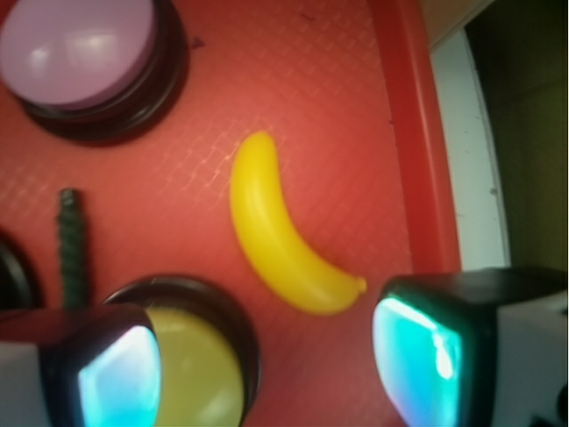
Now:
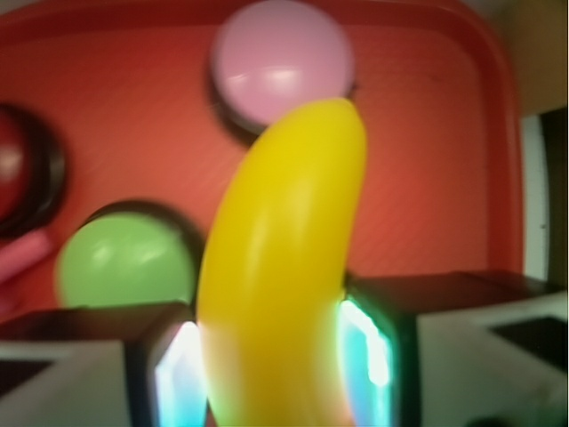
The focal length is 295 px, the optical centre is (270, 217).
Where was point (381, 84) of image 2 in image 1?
[234, 34]
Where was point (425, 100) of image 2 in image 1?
[296, 45]
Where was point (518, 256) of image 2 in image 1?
[449, 235]
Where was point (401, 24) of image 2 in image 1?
out of view
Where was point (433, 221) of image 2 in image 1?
[327, 201]
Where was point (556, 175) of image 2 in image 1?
[503, 122]
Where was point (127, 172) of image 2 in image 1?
out of view
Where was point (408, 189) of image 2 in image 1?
[286, 163]
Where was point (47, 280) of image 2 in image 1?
out of view
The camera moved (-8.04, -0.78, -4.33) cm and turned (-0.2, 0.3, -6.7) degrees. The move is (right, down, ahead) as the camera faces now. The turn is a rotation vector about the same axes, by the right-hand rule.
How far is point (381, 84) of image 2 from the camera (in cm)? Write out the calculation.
Match in image 1: (234, 34)
Lens distortion: too large to triangulate
Depth ≈ 18.7 cm
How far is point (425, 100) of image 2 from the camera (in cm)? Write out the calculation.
Match in image 1: (296, 45)
Lens distortion: too large to triangulate
Depth ≈ 18.9 cm
